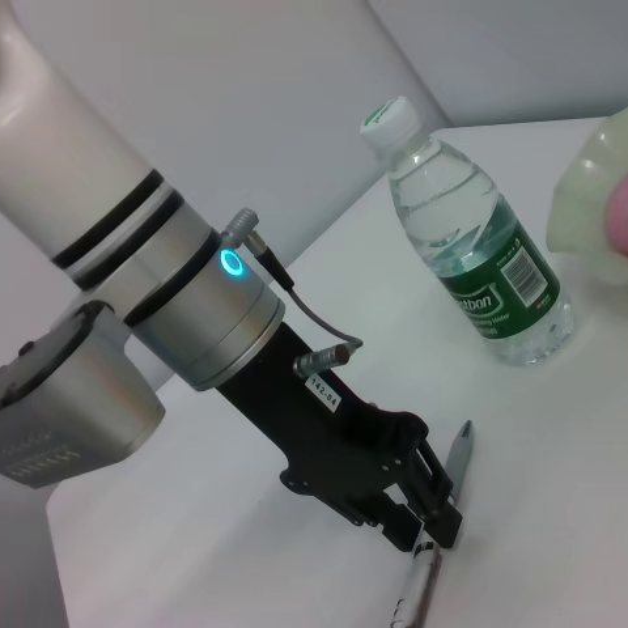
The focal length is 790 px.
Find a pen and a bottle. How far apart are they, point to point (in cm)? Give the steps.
Pen: pixel (428, 558), depth: about 41.4 cm
Bottle: pixel (482, 257), depth: about 44.7 cm
Difference across the image: about 16.2 cm
Depth difference = 44.7 - 41.4 = 3.3 cm
Distance = sqrt(difference across the image^2 + depth difference^2) = sqrt(16.2^2 + 3.3^2) = 16.5 cm
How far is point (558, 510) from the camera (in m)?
0.394
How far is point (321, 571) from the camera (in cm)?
47.0
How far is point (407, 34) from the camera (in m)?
0.872
